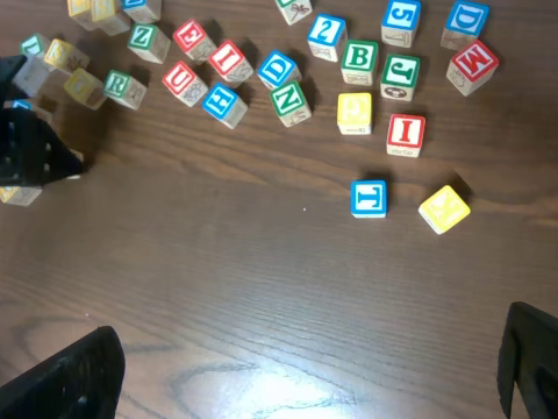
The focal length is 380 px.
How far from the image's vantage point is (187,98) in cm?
41.2

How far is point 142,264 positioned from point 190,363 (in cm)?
11.7

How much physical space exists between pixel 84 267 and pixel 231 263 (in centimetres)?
18.1

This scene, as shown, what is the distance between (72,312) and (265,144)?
0.29 meters

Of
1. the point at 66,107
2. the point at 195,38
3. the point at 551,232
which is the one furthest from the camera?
the point at 66,107

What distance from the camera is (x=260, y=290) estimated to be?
1.241 feet

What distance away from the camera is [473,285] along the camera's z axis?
12.73 inches

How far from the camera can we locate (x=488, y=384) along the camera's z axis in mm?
310

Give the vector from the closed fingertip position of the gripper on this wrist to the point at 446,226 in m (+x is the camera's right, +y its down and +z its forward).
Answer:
(0.136, -0.020, 0.214)

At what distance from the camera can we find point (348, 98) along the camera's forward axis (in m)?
0.35

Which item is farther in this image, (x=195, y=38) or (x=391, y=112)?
(x=195, y=38)

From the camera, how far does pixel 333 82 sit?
38.4 centimetres

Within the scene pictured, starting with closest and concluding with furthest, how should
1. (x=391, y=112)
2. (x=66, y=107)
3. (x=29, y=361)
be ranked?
(x=391, y=112) → (x=29, y=361) → (x=66, y=107)

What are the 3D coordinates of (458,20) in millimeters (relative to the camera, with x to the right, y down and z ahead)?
(161, -169, 325)

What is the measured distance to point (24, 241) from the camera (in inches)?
18.50

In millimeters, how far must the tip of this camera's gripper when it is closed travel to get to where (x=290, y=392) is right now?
297

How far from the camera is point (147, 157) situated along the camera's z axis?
0.44 metres

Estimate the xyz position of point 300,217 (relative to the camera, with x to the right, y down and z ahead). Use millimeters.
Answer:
(22, 7, 376)

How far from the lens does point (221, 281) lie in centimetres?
39.1

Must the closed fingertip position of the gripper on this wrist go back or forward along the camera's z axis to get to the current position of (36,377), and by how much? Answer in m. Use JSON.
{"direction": "back", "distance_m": 0.023}

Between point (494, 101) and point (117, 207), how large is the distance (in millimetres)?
408

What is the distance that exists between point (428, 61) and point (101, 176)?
37.9cm

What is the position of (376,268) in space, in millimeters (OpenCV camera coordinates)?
(91, 55, 349)

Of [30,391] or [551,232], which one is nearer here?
[30,391]

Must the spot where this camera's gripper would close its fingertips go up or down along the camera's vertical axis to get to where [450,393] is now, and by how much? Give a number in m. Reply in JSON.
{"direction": "down", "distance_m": 0.126}

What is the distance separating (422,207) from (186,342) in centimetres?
26.9

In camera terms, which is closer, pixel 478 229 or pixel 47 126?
pixel 478 229
